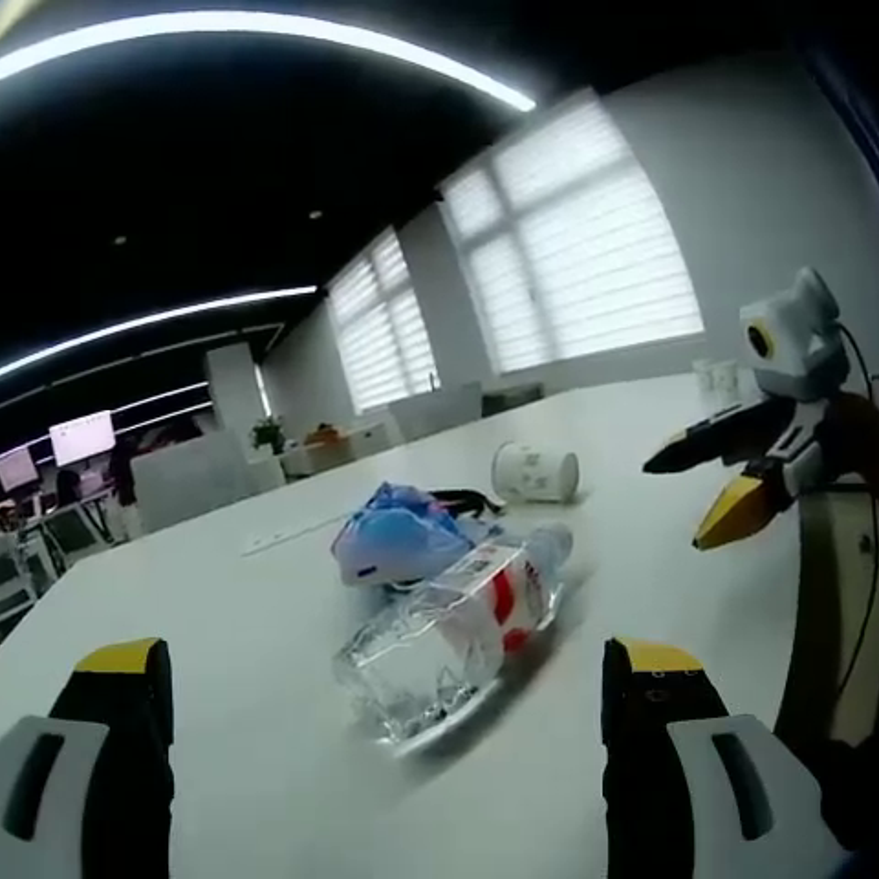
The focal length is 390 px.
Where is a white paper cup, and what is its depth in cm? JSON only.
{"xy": [526, 471], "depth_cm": 40.5}
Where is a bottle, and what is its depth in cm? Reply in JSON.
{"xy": [433, 651], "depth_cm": 15.1}
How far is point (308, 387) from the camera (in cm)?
559.3
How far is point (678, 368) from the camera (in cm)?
175.4
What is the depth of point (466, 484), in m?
0.608
